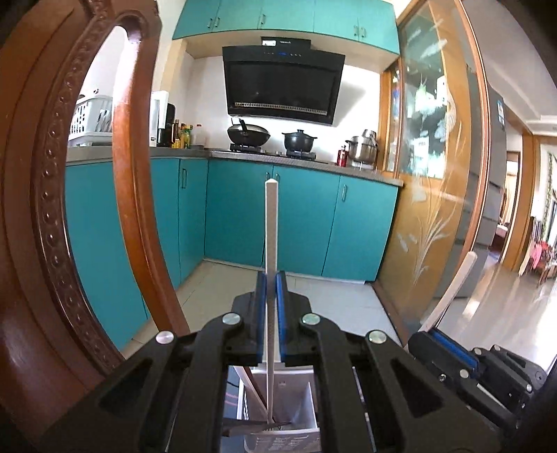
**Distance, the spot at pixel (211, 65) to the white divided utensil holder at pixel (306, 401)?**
2.22 m

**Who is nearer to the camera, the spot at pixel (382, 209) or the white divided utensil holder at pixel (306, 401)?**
The white divided utensil holder at pixel (306, 401)

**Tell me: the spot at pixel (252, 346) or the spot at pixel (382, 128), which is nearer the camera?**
The spot at pixel (252, 346)

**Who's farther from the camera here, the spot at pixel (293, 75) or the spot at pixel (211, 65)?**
The spot at pixel (211, 65)

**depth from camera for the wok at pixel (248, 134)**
1.34 m

